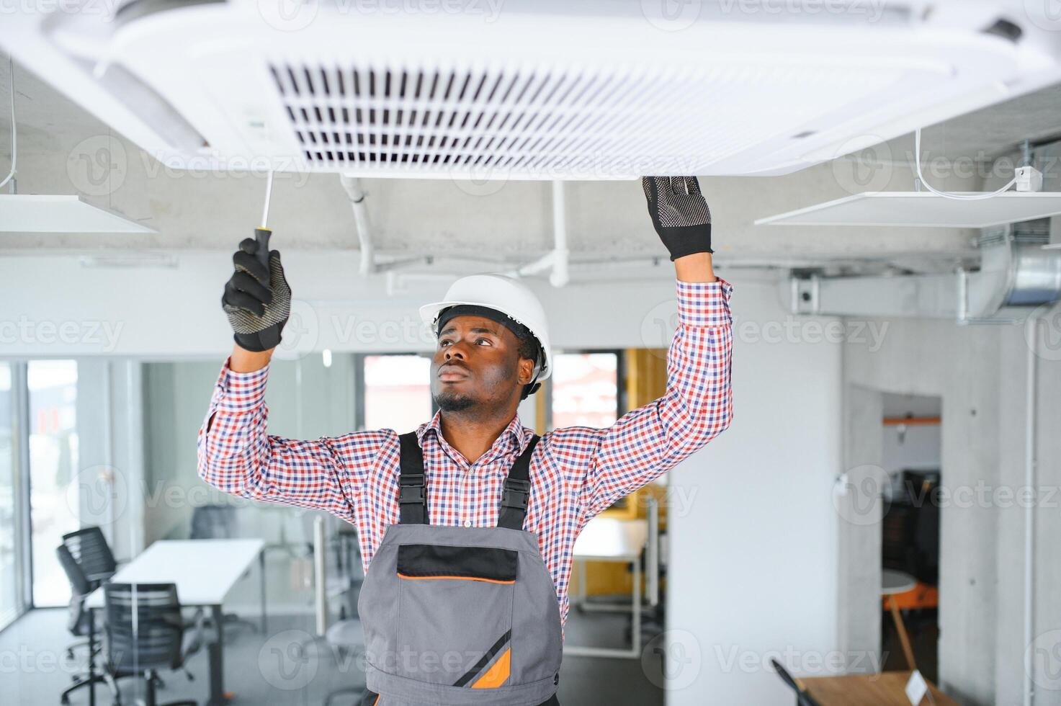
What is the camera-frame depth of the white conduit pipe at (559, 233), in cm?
282.2
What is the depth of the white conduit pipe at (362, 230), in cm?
281.8
